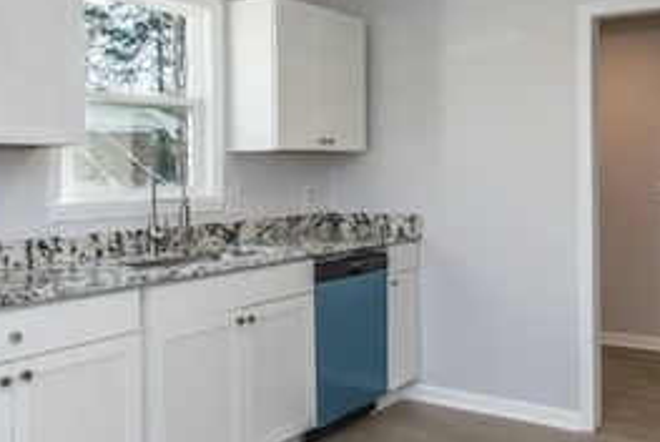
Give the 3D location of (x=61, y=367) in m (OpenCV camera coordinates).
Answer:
(-0.84, 0.46, 2.56)

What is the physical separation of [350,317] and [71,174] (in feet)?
4.72

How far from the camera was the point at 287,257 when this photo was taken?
340 cm

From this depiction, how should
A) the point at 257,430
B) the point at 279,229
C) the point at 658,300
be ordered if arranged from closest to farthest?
1. the point at 257,430
2. the point at 279,229
3. the point at 658,300

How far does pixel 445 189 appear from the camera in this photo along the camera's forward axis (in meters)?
4.12

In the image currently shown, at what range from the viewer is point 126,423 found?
2.78 m

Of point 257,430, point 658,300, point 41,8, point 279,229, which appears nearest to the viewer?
point 41,8

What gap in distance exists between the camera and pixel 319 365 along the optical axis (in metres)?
3.60

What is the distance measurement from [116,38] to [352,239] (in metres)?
1.66

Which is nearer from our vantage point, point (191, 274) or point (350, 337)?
point (191, 274)

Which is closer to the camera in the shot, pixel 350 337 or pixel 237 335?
pixel 237 335

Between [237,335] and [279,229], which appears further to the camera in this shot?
[279,229]

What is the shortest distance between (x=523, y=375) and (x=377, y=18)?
7.17 ft

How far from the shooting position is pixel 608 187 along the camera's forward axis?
5.40 m

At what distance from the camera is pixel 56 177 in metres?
3.20

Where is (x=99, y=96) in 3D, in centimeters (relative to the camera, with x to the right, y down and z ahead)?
(-100, -56, 341)

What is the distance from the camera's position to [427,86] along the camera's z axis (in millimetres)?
4150

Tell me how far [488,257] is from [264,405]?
143 cm

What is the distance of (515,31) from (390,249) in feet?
4.42

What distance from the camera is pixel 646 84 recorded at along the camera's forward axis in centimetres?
516

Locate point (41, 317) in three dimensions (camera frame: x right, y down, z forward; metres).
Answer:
(-0.88, 0.29, 2.50)

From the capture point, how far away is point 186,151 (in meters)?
3.80

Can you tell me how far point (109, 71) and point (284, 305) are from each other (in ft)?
4.30
